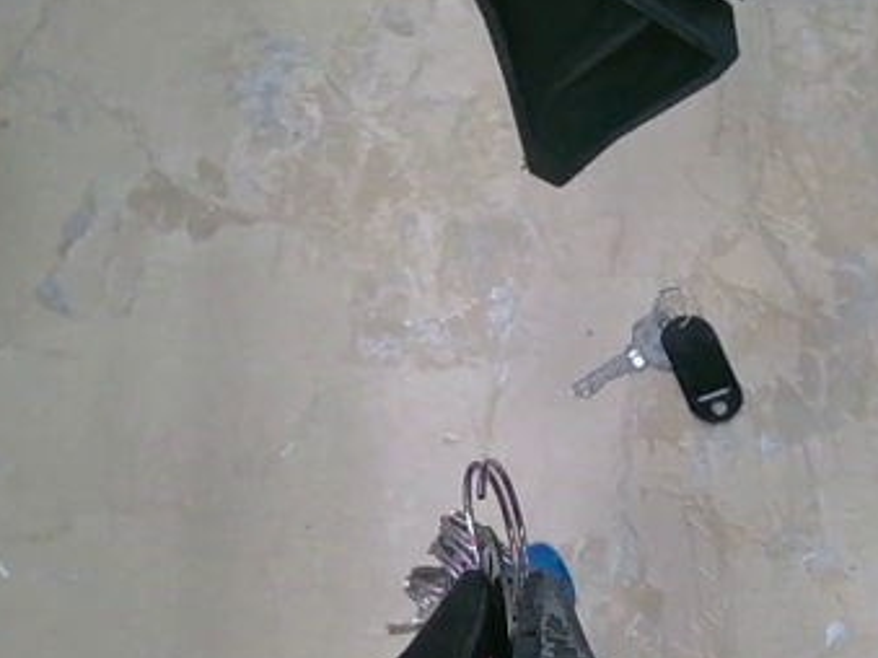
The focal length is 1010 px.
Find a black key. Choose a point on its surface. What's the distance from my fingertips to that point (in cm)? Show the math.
Where the fingertips would meet: at (511, 600), depth ≈ 14.8 cm
Black key: at (695, 351), depth ≈ 40.8 cm
Ahead = object depth − fingertip depth = 40.8 − 14.8 = 26.0 cm
Right of the fingertips ≈ 6.0 cm
Down from the fingertips ≈ -5.7 cm
Straight-line distance = √(ahead² + right² + down²) = √(26.0² + 6.0² + (-5.7)²) = 27.3 cm
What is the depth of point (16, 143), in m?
0.528
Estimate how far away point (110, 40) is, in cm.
53.8
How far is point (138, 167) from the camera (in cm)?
50.5
